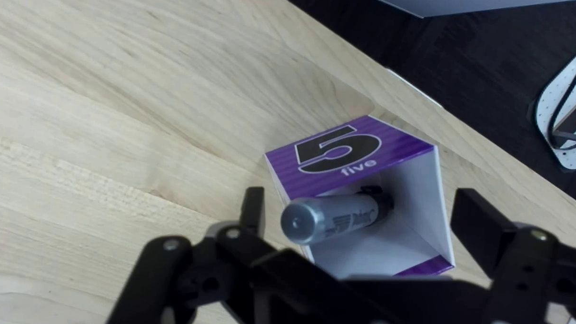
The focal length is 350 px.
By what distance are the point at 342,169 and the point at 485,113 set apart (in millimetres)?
1342

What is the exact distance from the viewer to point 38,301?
0.778 ft

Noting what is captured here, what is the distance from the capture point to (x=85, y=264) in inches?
9.31

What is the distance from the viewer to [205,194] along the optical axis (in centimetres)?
24.0

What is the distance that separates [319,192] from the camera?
0.17 meters

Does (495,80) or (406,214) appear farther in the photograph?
(495,80)

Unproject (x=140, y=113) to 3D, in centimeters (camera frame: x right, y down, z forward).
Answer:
(-9.0, -2.9, 21.5)

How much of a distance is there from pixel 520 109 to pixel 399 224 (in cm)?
138.4

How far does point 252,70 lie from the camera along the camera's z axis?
221mm

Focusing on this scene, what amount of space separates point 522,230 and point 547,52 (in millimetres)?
1527

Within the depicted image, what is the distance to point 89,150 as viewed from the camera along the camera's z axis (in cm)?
21.5

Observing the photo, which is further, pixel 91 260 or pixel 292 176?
pixel 91 260

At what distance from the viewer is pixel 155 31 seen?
0.20 meters

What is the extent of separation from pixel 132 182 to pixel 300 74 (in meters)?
0.13

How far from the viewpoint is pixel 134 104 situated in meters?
0.21

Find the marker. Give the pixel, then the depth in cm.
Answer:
[342, 218], 16.4 cm

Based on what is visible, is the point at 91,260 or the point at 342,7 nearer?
the point at 91,260

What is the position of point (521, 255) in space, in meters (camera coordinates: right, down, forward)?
(0.066, 0.026, 0.097)

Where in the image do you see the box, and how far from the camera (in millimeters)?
(340,155), 199 millimeters
